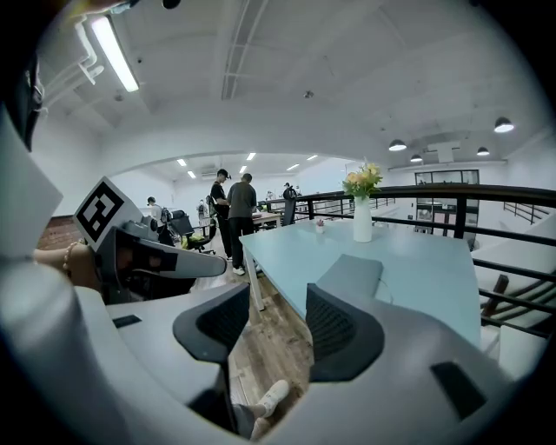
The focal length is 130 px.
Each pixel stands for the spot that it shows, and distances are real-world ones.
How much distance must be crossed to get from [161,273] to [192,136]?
319.6cm

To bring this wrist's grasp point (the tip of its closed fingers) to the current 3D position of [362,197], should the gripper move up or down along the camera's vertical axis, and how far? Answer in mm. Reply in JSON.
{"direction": "up", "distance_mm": 158}

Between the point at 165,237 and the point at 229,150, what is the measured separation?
3194 millimetres

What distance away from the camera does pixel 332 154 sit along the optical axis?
12.030 feet

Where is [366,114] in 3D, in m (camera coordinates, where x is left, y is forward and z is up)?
(-2.722, 2.934, 3.277)

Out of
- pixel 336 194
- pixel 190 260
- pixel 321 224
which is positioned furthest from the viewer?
pixel 336 194

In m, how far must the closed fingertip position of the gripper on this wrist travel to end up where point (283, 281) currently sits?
0.345

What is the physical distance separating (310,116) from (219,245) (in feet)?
14.475

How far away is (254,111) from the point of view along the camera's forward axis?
256.3cm

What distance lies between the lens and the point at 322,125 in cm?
323.1

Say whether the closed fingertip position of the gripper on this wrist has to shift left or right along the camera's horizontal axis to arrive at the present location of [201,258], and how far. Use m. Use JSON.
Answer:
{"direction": "left", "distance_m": 0.083}

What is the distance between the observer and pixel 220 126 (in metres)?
2.361

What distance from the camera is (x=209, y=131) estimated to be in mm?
2295

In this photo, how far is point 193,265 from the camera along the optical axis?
0.130m

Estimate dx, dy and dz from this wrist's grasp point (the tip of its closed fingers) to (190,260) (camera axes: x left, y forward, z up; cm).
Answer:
(9.2, 2.2, 0.7)

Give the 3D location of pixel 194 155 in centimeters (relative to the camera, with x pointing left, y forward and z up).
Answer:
(171.9, 225.1, 132.9)

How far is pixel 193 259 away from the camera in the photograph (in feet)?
0.430

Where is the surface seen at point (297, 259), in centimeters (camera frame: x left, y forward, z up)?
(-8.4, 55.1, -17.1)

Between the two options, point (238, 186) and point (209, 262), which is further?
point (238, 186)

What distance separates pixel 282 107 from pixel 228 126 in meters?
1.482

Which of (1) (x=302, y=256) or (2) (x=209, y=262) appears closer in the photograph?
(2) (x=209, y=262)

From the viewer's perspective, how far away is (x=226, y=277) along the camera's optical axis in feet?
6.071

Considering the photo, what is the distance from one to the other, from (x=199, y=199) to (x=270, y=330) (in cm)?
596.0

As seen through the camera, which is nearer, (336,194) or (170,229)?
(336,194)

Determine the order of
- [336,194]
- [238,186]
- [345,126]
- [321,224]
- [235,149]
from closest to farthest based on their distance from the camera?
[321,224]
[336,194]
[238,186]
[235,149]
[345,126]

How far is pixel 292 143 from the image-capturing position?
310.2 centimetres

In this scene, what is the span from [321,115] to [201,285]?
4.884 meters
